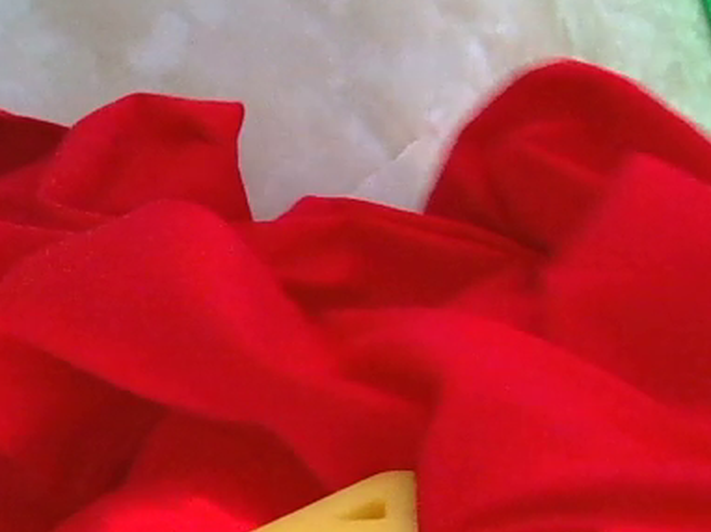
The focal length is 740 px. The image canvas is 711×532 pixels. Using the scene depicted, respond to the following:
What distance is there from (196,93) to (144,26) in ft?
0.091

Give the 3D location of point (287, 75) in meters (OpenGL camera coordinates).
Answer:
(-0.026, 0.074, -0.286)

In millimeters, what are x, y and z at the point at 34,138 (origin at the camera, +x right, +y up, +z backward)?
(-91, 36, -215)

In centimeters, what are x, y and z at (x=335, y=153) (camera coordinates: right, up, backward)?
(-0.7, 4.6, -29.8)

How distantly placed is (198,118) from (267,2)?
7.8 centimetres

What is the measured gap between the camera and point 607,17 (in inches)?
16.43

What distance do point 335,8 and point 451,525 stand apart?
0.263 meters

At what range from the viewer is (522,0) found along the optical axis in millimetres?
372

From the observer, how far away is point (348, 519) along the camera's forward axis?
0.080 meters

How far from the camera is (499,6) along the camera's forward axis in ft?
1.187

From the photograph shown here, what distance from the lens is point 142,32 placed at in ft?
0.831

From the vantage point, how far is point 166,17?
0.848 ft

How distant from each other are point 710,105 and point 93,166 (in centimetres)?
42.9

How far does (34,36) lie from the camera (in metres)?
0.233

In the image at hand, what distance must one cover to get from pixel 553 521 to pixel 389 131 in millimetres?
254

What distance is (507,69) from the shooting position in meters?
0.362

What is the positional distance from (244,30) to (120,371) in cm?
18.0

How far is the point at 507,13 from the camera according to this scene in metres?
0.364
